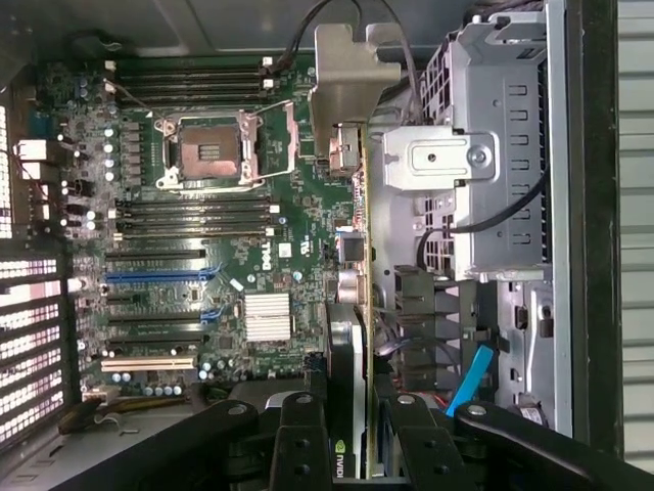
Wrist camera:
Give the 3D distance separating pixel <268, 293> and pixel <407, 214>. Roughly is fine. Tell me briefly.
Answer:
approx 16 cm
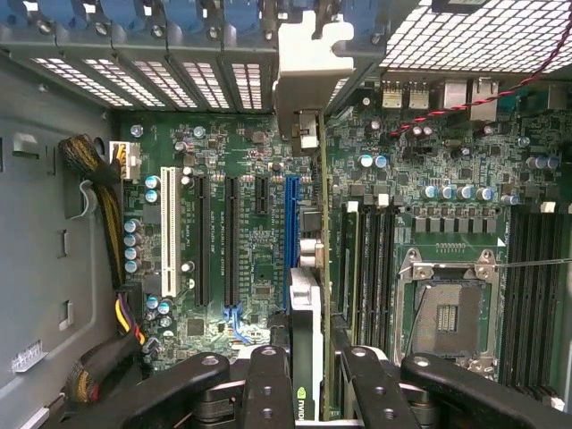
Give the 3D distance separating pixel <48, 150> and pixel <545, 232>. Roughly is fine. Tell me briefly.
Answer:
approx 32 cm
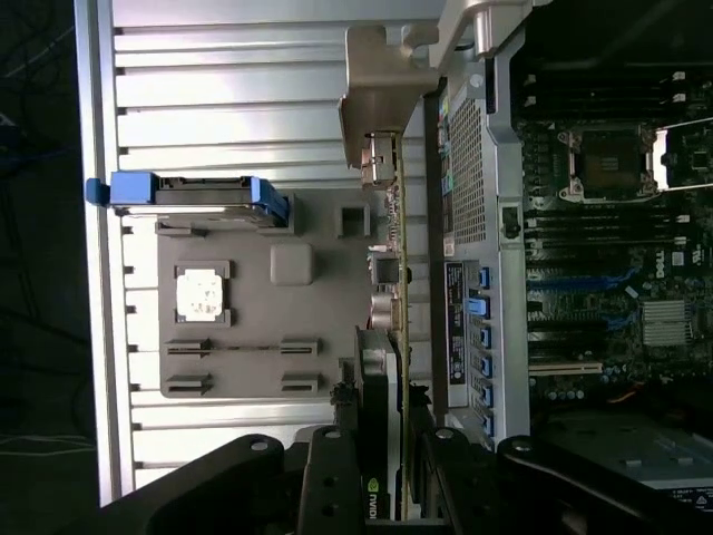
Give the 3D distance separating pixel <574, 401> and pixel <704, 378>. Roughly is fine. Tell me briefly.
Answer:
approx 13 cm
